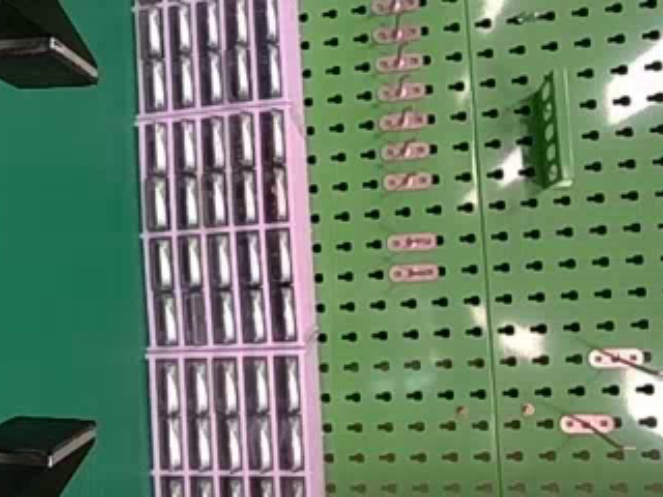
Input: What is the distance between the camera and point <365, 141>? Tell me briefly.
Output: Approximately 0.748 metres.
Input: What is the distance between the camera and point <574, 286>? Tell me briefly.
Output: Approximately 0.707 metres.
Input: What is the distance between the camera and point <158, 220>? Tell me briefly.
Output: Approximately 0.613 metres.
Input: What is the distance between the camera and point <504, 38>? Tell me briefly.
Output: Approximately 0.731 metres.
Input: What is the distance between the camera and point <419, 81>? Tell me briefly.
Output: Approximately 0.743 metres.
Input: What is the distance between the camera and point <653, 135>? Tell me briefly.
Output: Approximately 0.703 metres.
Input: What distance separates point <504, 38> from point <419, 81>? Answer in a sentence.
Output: It's about 0.150 metres.
